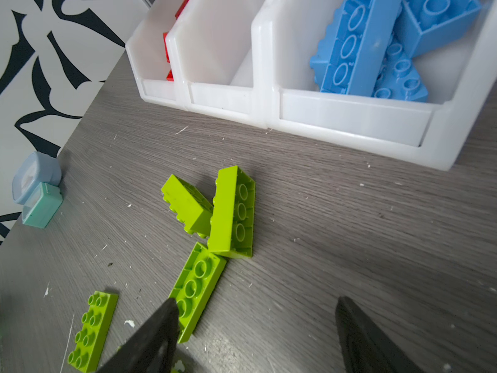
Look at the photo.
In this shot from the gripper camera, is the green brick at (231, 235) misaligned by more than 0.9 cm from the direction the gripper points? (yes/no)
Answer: yes
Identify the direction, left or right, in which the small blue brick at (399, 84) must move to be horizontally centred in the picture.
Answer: left
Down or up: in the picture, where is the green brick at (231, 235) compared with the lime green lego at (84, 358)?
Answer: up
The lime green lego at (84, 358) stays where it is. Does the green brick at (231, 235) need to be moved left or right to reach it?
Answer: left
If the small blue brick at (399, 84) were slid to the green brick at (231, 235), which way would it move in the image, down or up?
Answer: down
